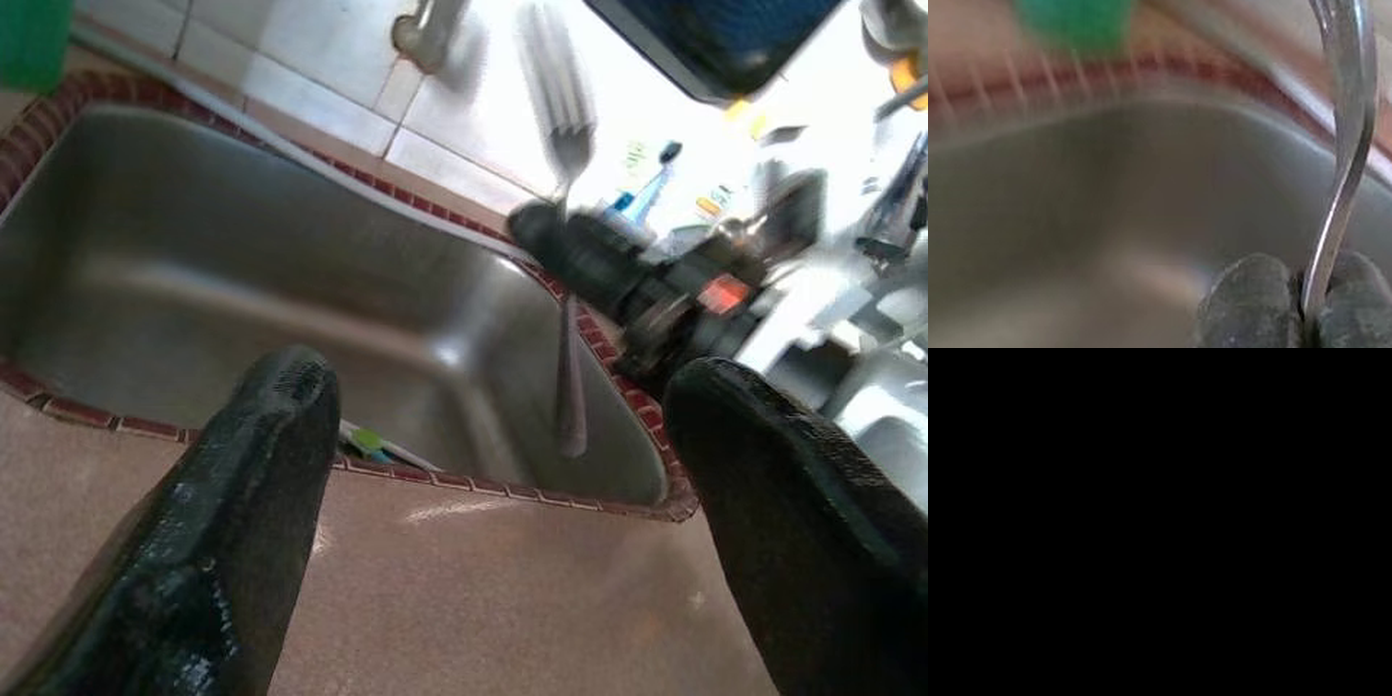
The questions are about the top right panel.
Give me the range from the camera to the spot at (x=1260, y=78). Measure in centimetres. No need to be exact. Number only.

39

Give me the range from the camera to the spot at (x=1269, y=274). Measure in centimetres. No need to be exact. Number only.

8

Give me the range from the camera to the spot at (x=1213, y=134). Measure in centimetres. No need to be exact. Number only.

38

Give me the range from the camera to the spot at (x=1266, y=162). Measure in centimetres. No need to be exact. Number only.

38

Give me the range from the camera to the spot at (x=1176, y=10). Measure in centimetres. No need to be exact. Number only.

43

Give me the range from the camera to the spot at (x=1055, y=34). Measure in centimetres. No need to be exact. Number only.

34

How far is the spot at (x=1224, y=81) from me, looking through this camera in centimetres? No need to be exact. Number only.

38

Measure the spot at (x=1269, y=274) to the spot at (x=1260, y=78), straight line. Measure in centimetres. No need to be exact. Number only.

32

